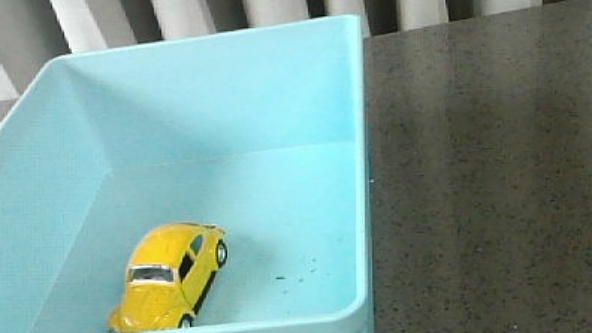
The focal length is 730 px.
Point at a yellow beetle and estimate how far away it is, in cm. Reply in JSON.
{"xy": [175, 263], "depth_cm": 43.6}
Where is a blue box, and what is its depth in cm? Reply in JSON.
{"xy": [230, 129], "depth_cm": 58.6}
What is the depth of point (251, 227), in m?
0.520
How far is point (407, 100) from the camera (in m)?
0.632
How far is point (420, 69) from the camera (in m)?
0.672
